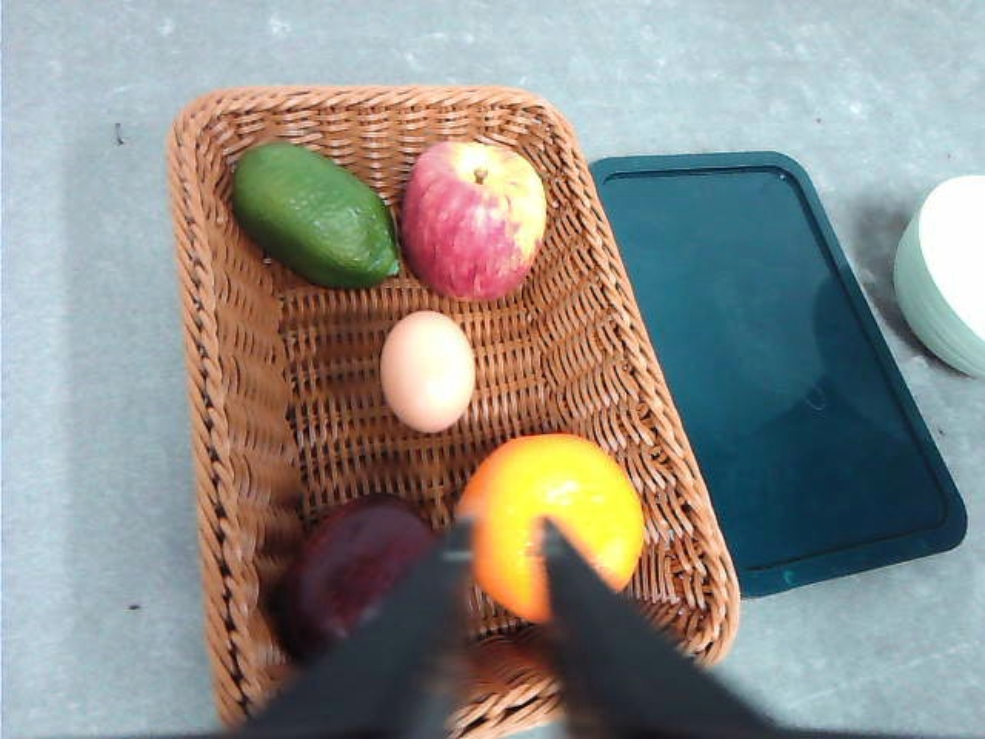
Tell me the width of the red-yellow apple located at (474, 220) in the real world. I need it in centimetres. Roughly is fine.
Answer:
7 cm
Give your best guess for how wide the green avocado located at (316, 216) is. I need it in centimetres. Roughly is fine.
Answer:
5 cm
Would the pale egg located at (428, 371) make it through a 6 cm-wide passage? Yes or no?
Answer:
Yes
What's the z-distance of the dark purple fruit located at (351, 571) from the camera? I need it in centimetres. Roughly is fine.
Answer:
25 cm
